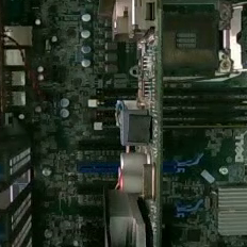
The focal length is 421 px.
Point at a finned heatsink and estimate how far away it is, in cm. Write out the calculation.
Location: (238, 210)
Edge pixels: (240, 186), (240, 235)
Size in pixels = 235 − 186 = 49 px
Physical size ≈ 4.6 cm
Depth = focal length × physical size ÷ size in pixels = 421 × 4.6 ÷ 49 = 39.5 cm
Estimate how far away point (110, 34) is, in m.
0.379
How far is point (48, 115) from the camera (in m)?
0.390
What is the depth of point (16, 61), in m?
0.362
